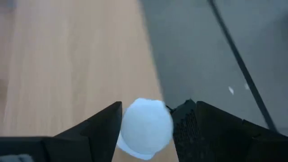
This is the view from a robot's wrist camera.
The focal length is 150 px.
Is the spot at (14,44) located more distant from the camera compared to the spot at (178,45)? No
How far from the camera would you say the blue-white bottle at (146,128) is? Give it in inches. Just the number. 4.2
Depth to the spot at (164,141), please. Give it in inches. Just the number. 4.3
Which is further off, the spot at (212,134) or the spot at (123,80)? spot at (123,80)
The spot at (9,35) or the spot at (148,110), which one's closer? spot at (148,110)
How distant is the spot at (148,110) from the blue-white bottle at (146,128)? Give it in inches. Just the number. 0.5
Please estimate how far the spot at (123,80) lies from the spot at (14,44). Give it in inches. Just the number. 6.6
